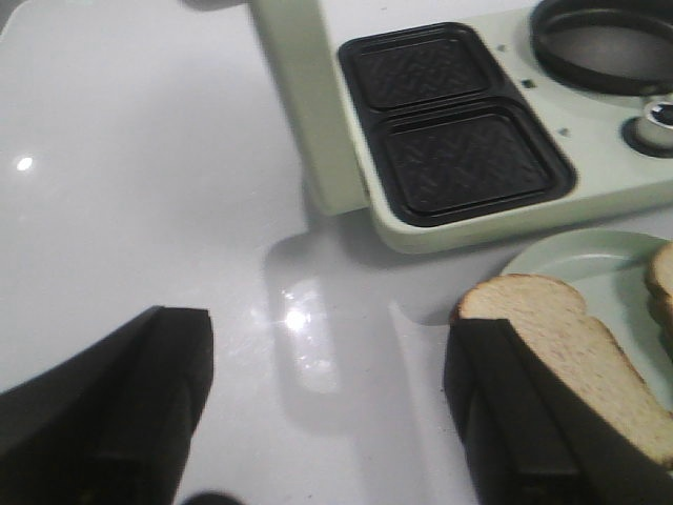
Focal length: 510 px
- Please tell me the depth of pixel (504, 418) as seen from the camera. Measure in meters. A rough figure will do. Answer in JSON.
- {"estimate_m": 0.08}
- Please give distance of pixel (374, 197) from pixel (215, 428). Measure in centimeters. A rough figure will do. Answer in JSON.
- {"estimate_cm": 19}
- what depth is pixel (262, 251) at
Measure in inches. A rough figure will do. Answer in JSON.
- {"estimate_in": 17}
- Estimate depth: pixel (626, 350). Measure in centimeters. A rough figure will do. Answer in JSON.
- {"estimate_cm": 34}
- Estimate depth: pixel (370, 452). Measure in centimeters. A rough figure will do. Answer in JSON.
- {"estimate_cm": 32}
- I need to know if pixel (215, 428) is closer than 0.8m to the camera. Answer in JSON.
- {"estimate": true}
